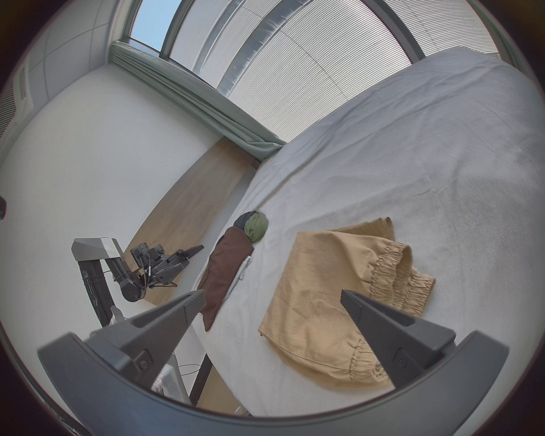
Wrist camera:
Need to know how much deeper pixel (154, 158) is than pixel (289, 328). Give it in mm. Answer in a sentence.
Depth-wise, pixel (154, 158) exceeds pixel (289, 328) by 719 mm.
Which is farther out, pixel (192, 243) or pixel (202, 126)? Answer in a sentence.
In terms of distance to the camera, between pixel (192, 243) and pixel (202, 126) the larger belongs to pixel (202, 126).
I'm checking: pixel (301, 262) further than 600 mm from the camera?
No
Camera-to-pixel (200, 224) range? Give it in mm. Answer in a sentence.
The estimated depth of pixel (200, 224) from the camera is 982 mm.
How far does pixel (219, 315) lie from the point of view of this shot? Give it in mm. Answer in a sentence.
Measured from the camera, pixel (219, 315) is 435 mm away.
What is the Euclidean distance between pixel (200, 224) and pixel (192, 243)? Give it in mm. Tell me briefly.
Straight-line distance, pixel (200, 224) to pixel (192, 243): 146 mm.
